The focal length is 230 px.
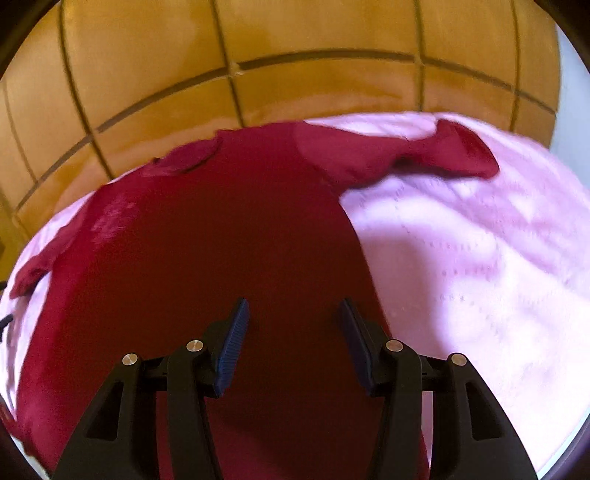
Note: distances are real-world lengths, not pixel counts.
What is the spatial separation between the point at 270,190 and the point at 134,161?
43.6cm

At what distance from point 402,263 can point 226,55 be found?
42.5 cm

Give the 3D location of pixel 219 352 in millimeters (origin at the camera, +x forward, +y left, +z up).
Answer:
(74, 28, -39)

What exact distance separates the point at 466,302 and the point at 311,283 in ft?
0.318

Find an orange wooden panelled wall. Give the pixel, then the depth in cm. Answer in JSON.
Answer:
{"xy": [258, 74], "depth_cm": 32.2}

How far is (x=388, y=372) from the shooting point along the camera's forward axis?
66mm

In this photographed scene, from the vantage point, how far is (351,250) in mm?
141

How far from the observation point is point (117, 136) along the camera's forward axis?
348 millimetres

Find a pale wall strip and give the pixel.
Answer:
(572, 111)

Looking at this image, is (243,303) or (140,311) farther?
(140,311)

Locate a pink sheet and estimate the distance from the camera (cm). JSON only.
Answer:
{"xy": [479, 259], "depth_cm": 12.1}

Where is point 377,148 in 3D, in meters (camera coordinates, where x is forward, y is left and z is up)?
(0.192, -0.078, 0.093)

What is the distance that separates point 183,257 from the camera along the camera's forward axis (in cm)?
15.4

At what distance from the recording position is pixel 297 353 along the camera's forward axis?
10.5 centimetres

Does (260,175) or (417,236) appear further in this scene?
(260,175)

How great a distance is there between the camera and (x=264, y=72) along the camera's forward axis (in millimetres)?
320

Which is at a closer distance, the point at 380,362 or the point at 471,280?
the point at 380,362

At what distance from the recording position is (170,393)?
1.97 inches

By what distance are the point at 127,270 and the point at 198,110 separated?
351 millimetres

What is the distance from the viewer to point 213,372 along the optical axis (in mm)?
67
